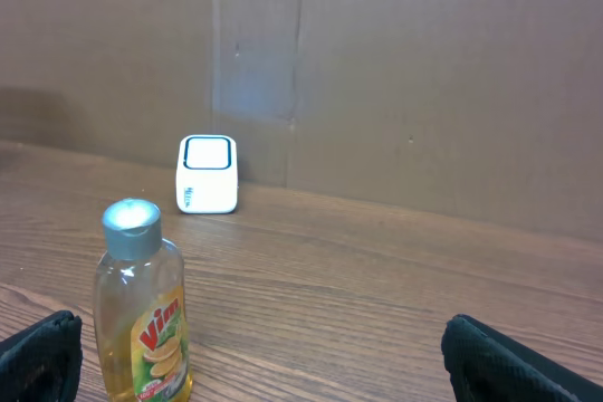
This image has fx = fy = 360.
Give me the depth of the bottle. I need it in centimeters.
21.3 cm

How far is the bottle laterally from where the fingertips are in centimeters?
left: 7.9 cm

